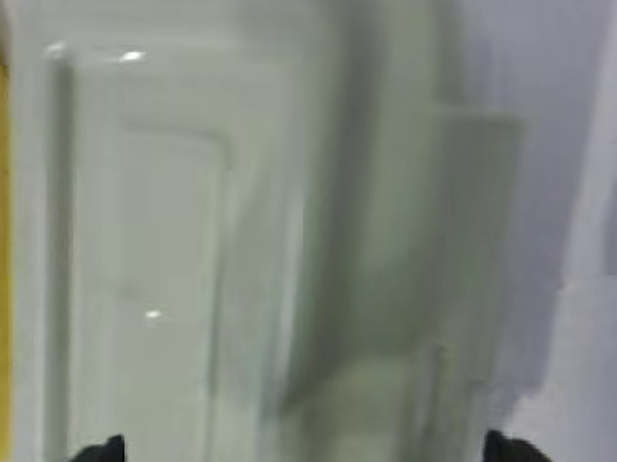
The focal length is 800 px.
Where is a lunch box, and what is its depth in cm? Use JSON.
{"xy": [239, 323], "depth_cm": 13.6}
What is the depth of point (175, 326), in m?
0.146
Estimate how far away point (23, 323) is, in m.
0.175
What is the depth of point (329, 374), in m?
0.128
